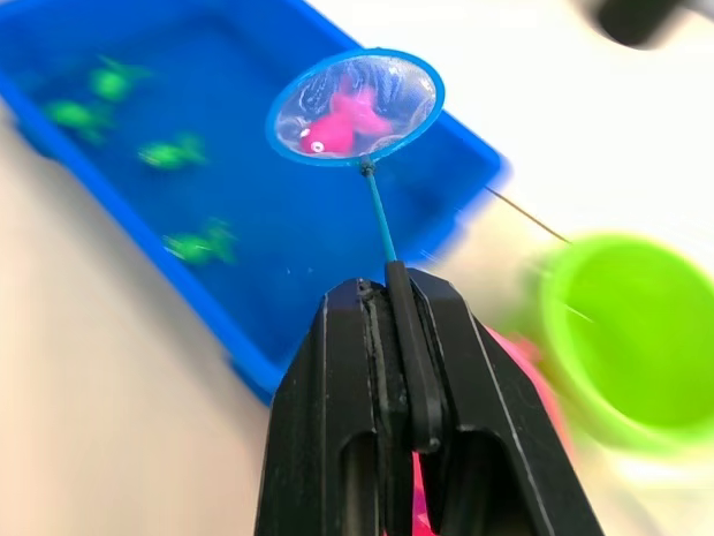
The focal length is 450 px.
Give the depth of pixel (302, 30) relative to the camera. Answer in cm. From the viewpoint of this photo, pixel (302, 30) is 32.5 centimetres away.
How far does pixel (120, 307) sit from pixel (379, 301) (cm)? distance from pixel (379, 301) to pixel (120, 307) is roughly 23.5 centimetres
depth from camera for pixel (379, 301)
Answer in cm. As far as I can tell, pixel (379, 301) is 7.9 centimetres from the camera.
What is the distance between the camera and pixel (637, 276) (cm)? Pixel (637, 276) sits 25.2 centimetres from the camera.
Is the gap between the camera and pixel (99, 115) smaller than 80 centimetres? yes
How far back from the lens is pixel (73, 353) (cm)? From where the picture was taken, pixel (73, 353) is about 25.1 centimetres away.
Estimate the camera's range to pixel (438, 337). Answer in cm. From the viewpoint of this photo, pixel (438, 337) is 6.7 centimetres away.
How far away does pixel (120, 307) sit from the point where this was shot (cm)? The distance between the lens and pixel (120, 307) is 26.3 centimetres.
